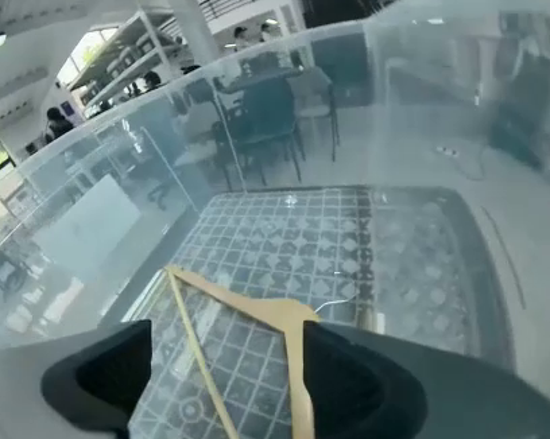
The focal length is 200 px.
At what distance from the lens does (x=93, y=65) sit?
1.537 meters

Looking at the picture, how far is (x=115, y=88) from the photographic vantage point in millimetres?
1872

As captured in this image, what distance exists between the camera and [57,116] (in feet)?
4.766

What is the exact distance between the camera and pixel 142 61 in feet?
4.836

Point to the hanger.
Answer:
(302, 403)

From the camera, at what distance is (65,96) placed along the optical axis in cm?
314.3
